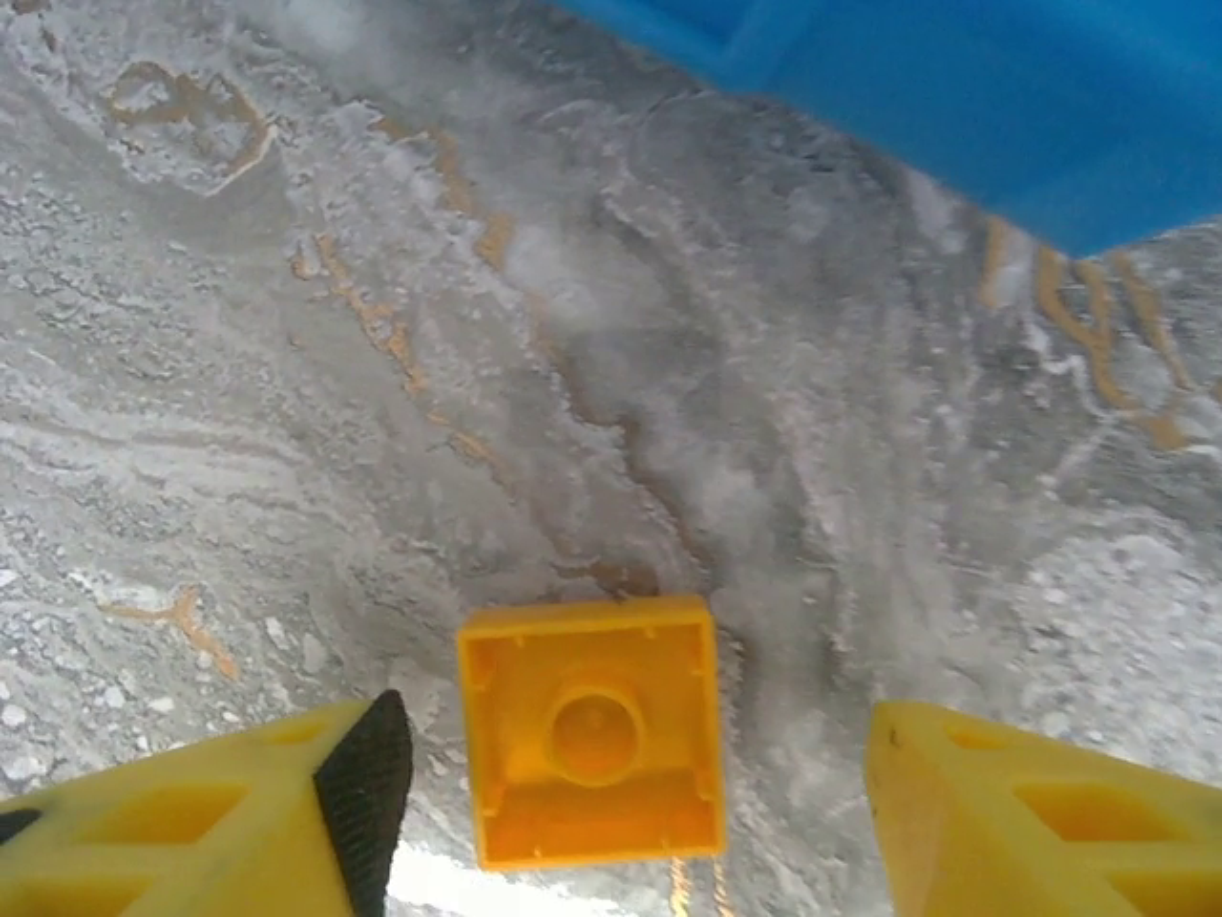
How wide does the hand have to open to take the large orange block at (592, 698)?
1.2 inches
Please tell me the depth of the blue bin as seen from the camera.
2.3 inches
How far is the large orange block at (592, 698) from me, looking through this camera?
3.7 inches
